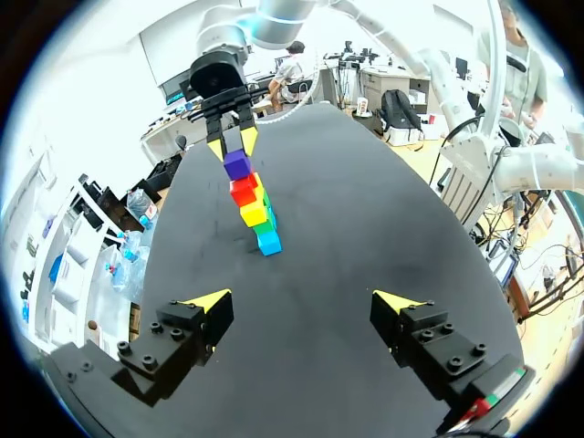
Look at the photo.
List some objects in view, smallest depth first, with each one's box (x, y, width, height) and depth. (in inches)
red cube: [230, 173, 27, 34]; 10.0 in
yellow cube: [240, 184, 28, 43]; 10.5 in
green cube: [253, 214, 23, 21]; 11.6 in
blue cube: [257, 231, 25, 25]; 11.8 in
clear plastic bag: [127, 188, 30, 32]; 58.3 in
black backpack: [380, 89, 42, 42]; 59.9 in
office chair: [286, 79, 27, 25]; 68.3 in

